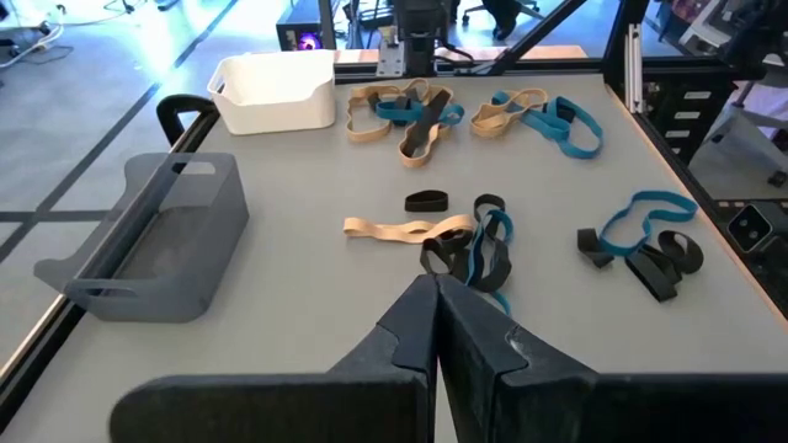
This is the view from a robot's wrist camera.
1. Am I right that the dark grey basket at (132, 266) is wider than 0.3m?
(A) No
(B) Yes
(A) No
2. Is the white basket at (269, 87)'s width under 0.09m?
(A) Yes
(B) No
(B) No
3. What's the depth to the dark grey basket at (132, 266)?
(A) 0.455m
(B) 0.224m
(A) 0.455m
